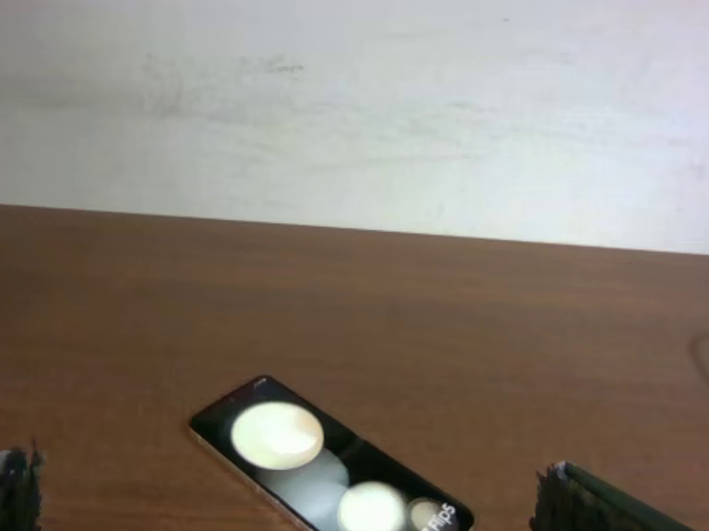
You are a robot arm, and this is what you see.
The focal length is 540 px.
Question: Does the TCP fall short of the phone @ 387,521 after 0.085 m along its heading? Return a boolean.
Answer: True

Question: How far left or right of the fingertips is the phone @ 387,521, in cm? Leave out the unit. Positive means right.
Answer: 4.7

